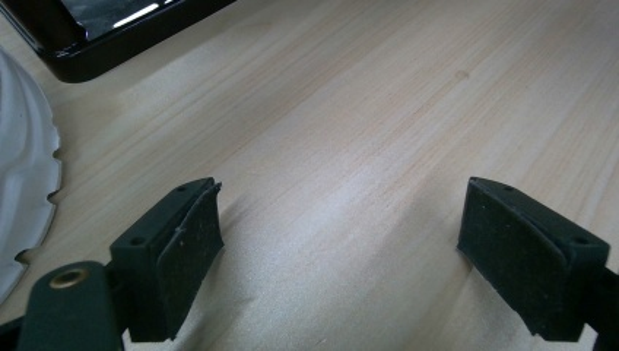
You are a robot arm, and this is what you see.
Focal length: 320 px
<question>Which of the spot at pixel (247, 185) and the spot at pixel (399, 59) is at the front, depth-wise?</question>
<answer>Checking the spot at pixel (247, 185) against the spot at pixel (399, 59), the one with less depth is the spot at pixel (247, 185).</answer>
<question>Say the depth of the spot at pixel (126, 218).</question>
<answer>Along the camera's viewing axis, the spot at pixel (126, 218) is 107 millimetres out.</answer>
<question>So how far is the spot at pixel (548, 315) from the spot at pixel (73, 136)?</question>
<answer>The real-world distance between the spot at pixel (548, 315) and the spot at pixel (73, 136) is approximately 157 millimetres.</answer>
<question>As seen in the photo, which lies farther from the camera: the spot at pixel (73, 136) or the spot at pixel (548, 315)?</question>
<answer>Depth comparison of the spot at pixel (73, 136) and the spot at pixel (548, 315): the farther is the spot at pixel (73, 136).</answer>
